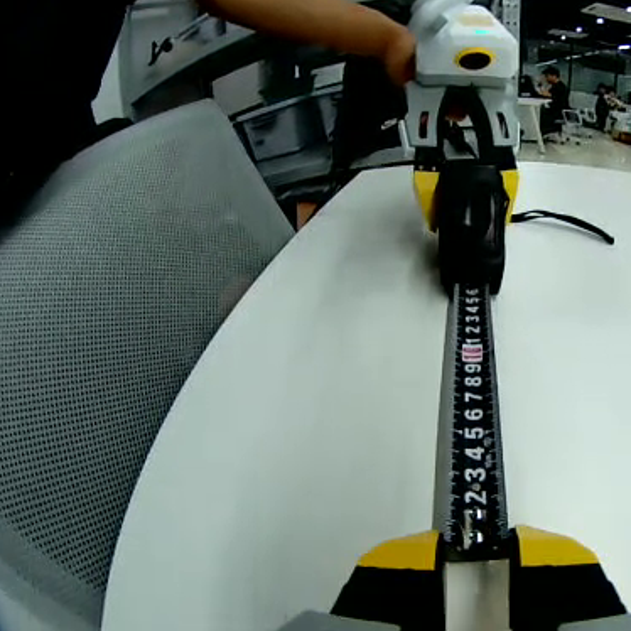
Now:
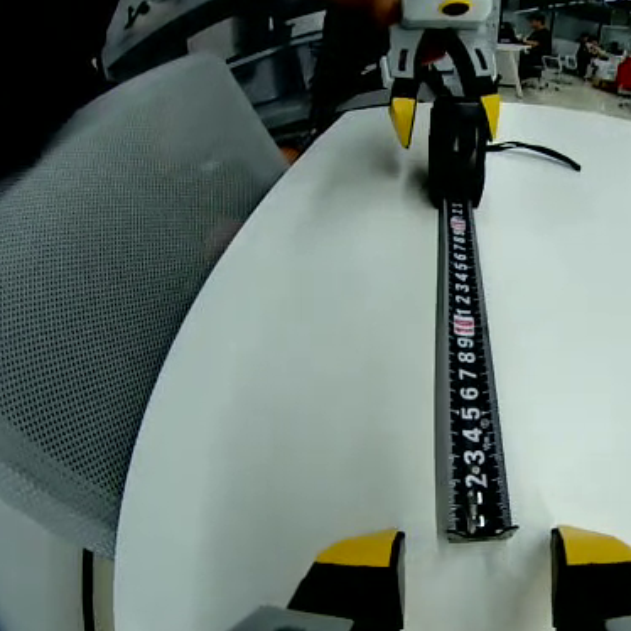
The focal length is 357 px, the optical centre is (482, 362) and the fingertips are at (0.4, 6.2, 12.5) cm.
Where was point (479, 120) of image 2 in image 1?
[496, 186]
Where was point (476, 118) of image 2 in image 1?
[492, 184]
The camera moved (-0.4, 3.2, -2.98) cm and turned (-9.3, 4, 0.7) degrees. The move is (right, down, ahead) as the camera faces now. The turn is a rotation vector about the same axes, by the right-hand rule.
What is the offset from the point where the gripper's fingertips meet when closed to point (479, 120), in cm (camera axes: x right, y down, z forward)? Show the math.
Match in image 1: (496, 186)
Lens distortion: too large to triangulate
Depth by eye ≈ 22.7 cm
Right of the camera ≈ -0.2 cm
Down from the camera ≈ -18.4 cm
Offset = (right, down, depth) - fingertips = (-0.2, -18.4, 22.7) - (0.4, 6.2, 12.5) = (-0.6, -24.6, 10.2) cm
Between the fingers? no
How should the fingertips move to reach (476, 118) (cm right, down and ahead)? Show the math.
Match in image 1: (492, 184)
Lens distortion: too large to triangulate
Depth by eye ≈ 22.5 cm
Right of the camera ≈ -0.5 cm
Down from the camera ≈ -18.4 cm
Offset = (right, down, depth) - fingertips = (-0.5, -18.4, 22.5) - (0.4, 6.2, 12.5) = (-0.9, -24.6, 10.0) cm
Between the fingers? no
